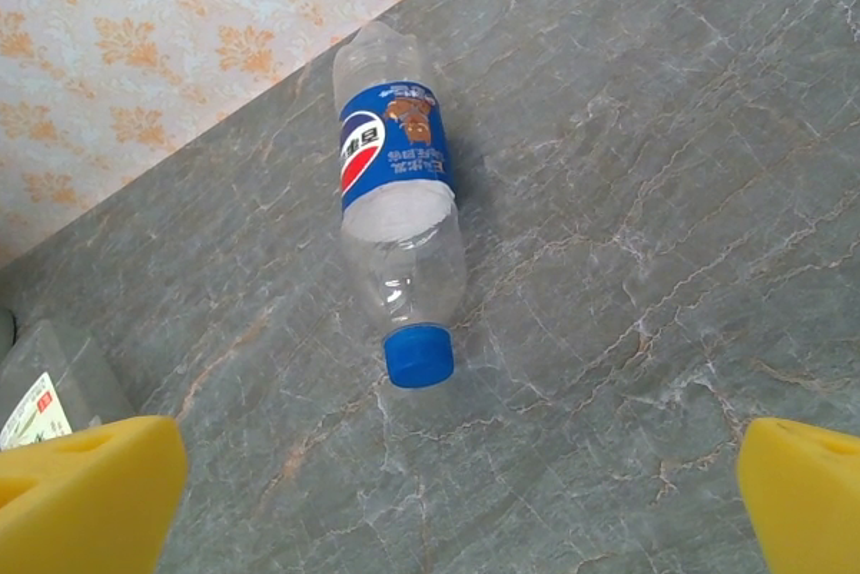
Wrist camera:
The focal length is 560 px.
[request] Compute the distance along the gripper's forward axis from the finger tips to the blue-label bottle near (397,195). Report lengths in cm. A rough figure will do.
[reply] 19 cm ahead.
[request] Relative to my fingertips, how far to the side is the blue-label bottle near (397,195)? Report lengths in cm. A rough figure will do.
[reply] It's 3 cm left.
